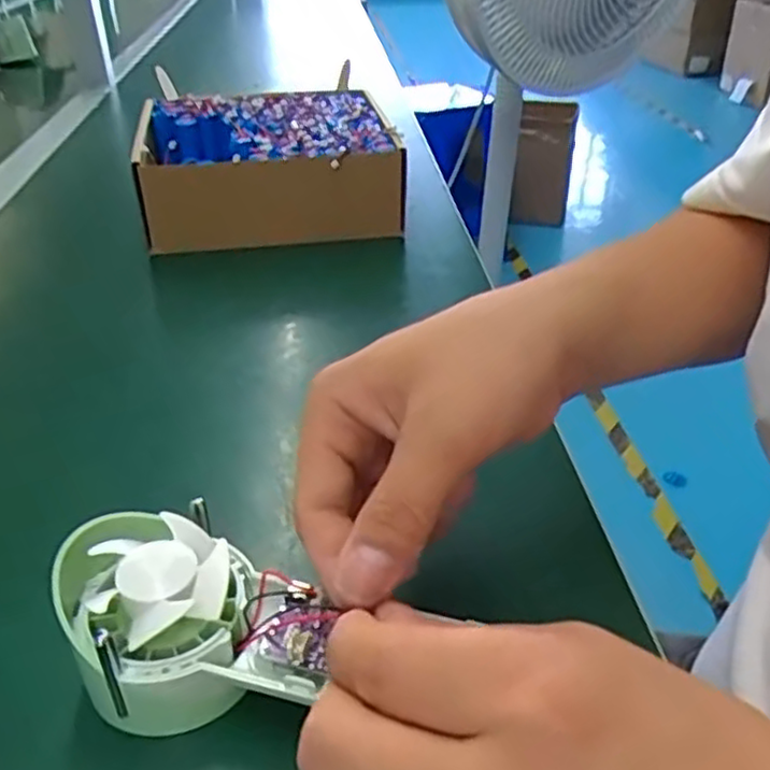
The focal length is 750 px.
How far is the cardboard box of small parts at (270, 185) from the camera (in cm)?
62.5
